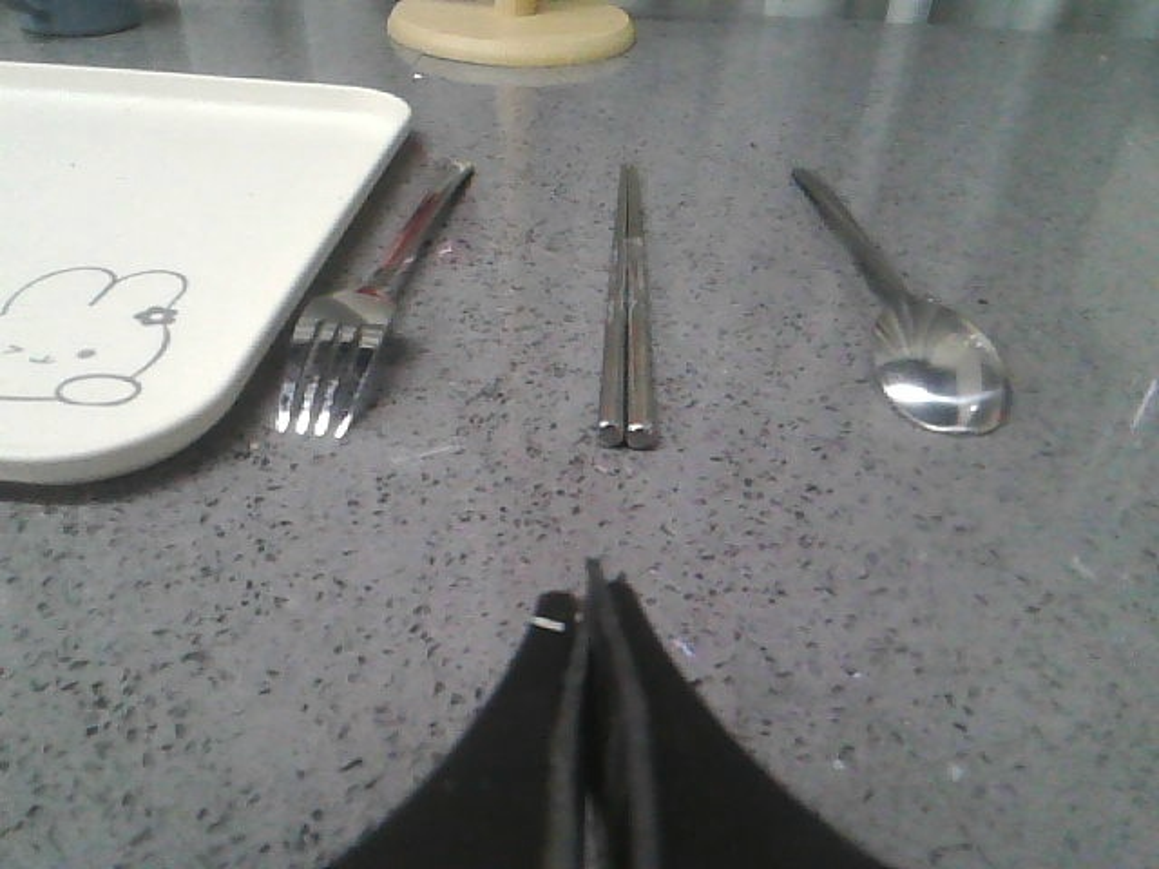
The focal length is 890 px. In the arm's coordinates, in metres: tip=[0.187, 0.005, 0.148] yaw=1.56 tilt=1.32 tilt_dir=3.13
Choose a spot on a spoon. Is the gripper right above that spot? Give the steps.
Spoon: pixel (938, 370)
Going straight down, the gripper lands at: (595, 841)
Error right in the picture: about 0.099 m
Error up in the picture: about 0.140 m
Picture right, in the arm's axes = (cos(yaw), sin(yaw)) = (cos(1.56), sin(1.56)) = (0.011, 1.000)
Picture up, in the arm's axes = (-sin(yaw), cos(yaw)) = (-1.000, 0.011)
Move = error right * picture right + error up * picture up = 0.099 * (0.011, 1.000) + 0.140 * (-1.000, 0.011) = (-0.139, 0.101) m
New position = tip + move = (0.187, 0.005) + (-0.139, 0.101) = (0.048, 0.106) m
Distance to move = sqrt((-0.139)^2 + 0.101^2) = 0.172 m
Lined up (within 0.02 m)? 0.172 >= 0.02, so no
